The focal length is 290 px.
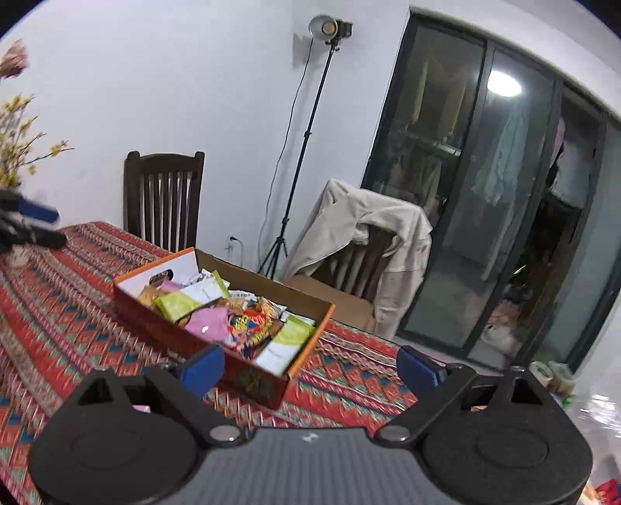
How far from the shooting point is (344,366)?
1.578ft

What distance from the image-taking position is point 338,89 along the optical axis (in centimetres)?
149.6

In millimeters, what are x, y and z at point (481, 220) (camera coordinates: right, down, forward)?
(1204, -428, 1764)

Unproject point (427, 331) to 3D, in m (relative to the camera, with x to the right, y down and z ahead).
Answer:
(0.881, 0.391, 2.038)

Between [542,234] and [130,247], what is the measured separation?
12.423ft

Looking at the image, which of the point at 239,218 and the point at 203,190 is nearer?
the point at 203,190

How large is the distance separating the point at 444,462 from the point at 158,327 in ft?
1.359

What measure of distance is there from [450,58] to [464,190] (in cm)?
97.3

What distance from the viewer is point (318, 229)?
1204mm

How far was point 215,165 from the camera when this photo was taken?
1225 millimetres

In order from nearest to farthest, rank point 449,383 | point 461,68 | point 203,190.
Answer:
point 449,383 → point 203,190 → point 461,68

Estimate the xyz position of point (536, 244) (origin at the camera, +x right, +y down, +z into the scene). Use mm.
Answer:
(2685, -427, 2648)

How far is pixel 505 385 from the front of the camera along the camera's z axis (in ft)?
0.225

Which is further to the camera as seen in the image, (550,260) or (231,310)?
(550,260)

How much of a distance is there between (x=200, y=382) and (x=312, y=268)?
1.161 metres

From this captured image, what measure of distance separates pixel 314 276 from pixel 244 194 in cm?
64.5

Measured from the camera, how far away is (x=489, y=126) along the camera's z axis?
1.485 meters

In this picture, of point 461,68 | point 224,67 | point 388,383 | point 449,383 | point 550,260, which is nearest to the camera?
point 449,383

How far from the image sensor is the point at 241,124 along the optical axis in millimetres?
1249

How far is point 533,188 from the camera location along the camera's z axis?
4.694 ft

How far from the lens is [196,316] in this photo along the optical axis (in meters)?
0.430

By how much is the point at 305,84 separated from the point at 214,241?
3.597ft

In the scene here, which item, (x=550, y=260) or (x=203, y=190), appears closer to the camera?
(x=203, y=190)
